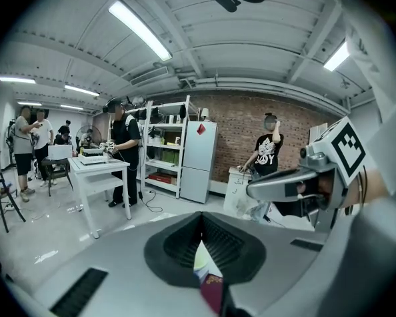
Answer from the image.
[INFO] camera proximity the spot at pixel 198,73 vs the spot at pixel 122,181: the spot at pixel 122,181
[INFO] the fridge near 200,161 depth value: 1.76 m
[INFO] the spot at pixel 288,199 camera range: 0.10 m
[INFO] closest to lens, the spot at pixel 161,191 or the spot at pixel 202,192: the spot at pixel 202,192
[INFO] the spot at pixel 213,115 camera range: 2.24 m
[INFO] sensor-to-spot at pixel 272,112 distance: 1.81 m
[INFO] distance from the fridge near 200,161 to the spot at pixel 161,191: 1.16 m
